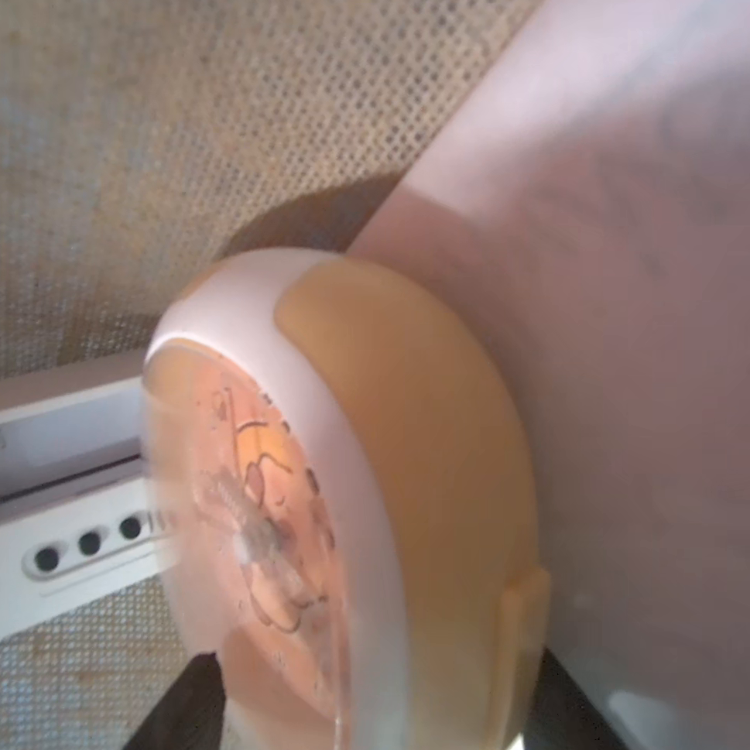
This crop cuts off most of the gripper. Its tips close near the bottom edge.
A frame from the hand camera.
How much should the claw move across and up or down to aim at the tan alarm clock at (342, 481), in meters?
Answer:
0.002 left, then 0.049 up
